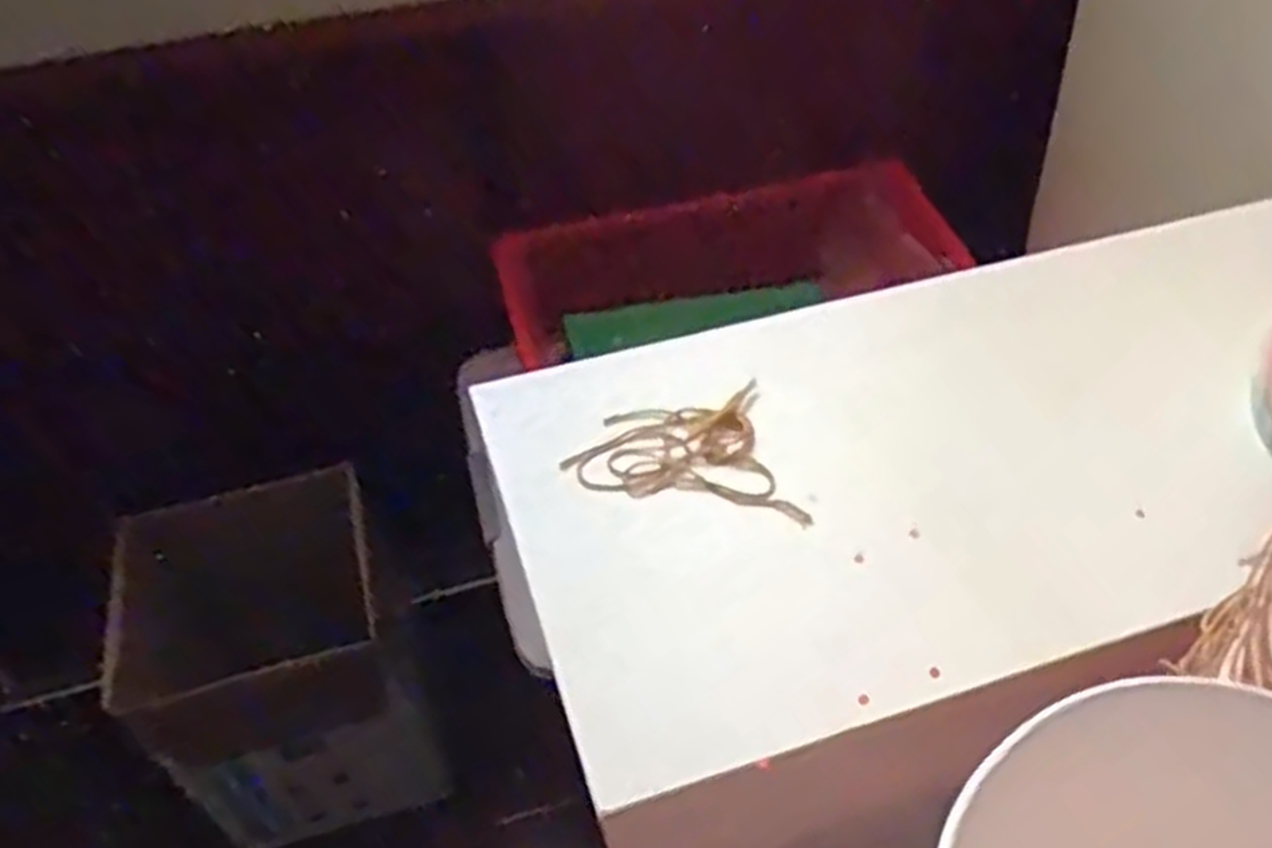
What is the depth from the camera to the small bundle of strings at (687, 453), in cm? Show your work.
Edge pixels: (562, 470), (810, 512)
Real size across the view ≈ 13.5 cm
Size in pixels = sqrt((810 - 562)^2 + (512 - 470)^2) = 252 px
Focal length ≈ 1050 px
Depth = focal length * real size / size in pixels = 1050 * 13.5 / 252 = 56.2 cm
